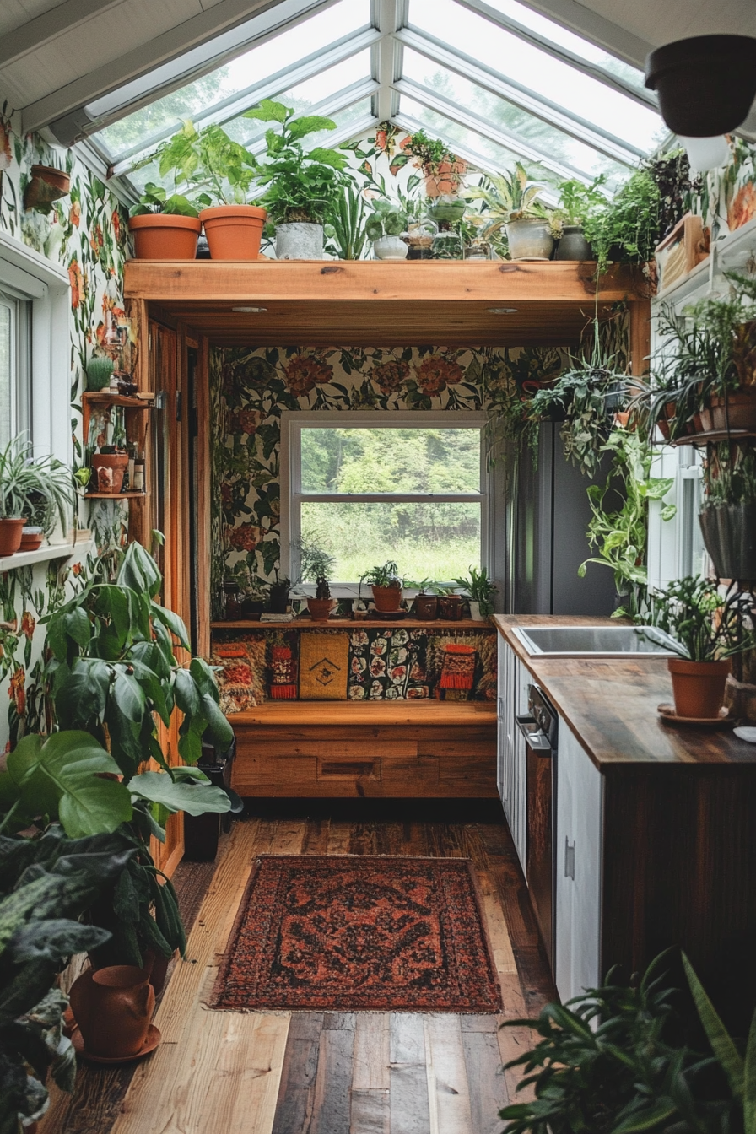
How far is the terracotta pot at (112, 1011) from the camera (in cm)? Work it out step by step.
Edges: (111, 966), (111, 1058)
Real span ≈ 24.1 cm
Span in pixels = 1058 - 966 = 92 px
Focal length ≈ 1010 px
Depth = focal length × real span / span in pixels = 1010 × 24.1 / 92 = 264.6 cm
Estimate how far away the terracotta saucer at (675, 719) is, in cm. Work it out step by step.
Edges: (659, 714), (731, 717)
Real span ≈ 17.0 cm
Span in pixels = √((731 - 659)² + (717 - 714)²) = 72 px
Depth = focal length × real span / span in pixels = 1010 × 17.0 / 72 = 238.5 cm
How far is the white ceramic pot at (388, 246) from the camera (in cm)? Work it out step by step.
Edges: (372, 248), (408, 248)
Real span ≈ 13.3 cm
Span in pixels = 408 - 372 = 36 px
Depth = focal length × real span / span in pixels = 1010 × 13.3 / 36 = 373.1 cm
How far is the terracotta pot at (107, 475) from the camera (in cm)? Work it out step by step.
Edges: (108, 453), (108, 494)
Real span ≈ 13.2 cm
Span in pixels = 494 - 453 = 41 px
Depth = focal length × real span / span in pixels = 1010 × 13.2 / 41 = 325.2 cm
